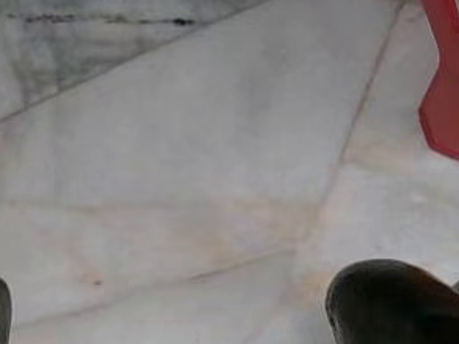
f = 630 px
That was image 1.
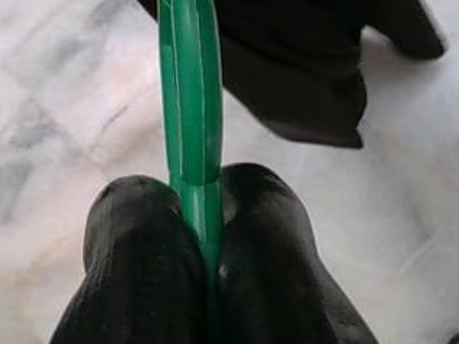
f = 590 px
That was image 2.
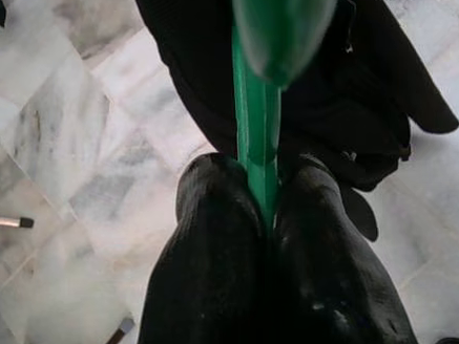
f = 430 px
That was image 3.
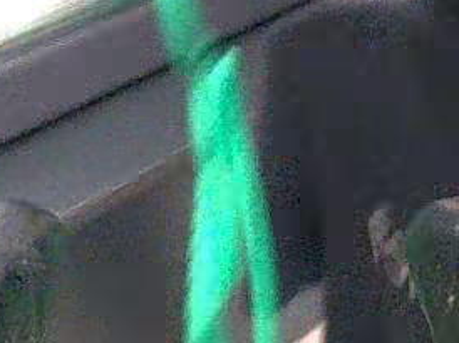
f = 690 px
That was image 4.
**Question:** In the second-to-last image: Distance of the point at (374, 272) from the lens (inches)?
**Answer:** 2.5

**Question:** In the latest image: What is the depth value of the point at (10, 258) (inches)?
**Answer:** 3.0

